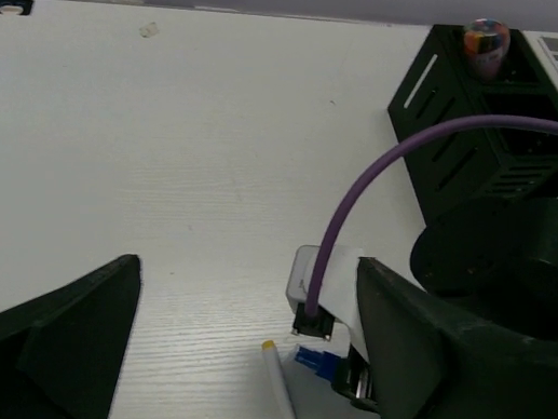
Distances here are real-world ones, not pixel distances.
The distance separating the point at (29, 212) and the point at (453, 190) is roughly 42.5 centimetres.
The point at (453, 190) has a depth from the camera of 43.6 centimetres.
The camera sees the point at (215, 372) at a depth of 36.3 centimetres.
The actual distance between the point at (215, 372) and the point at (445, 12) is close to 66.2 centimetres.
